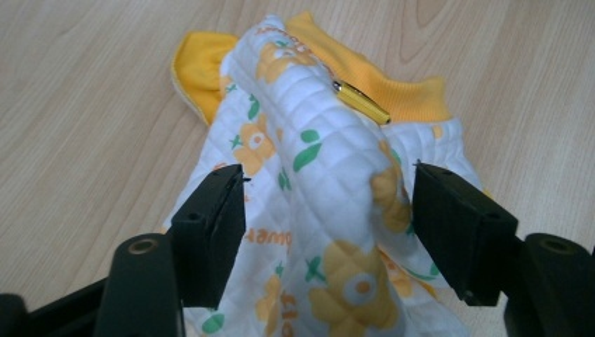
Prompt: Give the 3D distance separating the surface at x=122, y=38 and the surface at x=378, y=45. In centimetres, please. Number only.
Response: 17.3

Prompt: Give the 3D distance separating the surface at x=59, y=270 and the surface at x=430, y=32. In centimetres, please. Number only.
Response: 27.2

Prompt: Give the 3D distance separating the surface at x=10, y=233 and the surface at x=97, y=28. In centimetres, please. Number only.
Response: 14.5

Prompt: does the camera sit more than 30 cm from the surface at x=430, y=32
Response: Nope

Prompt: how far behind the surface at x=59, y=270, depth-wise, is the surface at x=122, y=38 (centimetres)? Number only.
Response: 2.8

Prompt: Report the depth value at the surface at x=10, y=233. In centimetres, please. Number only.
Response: 18.7

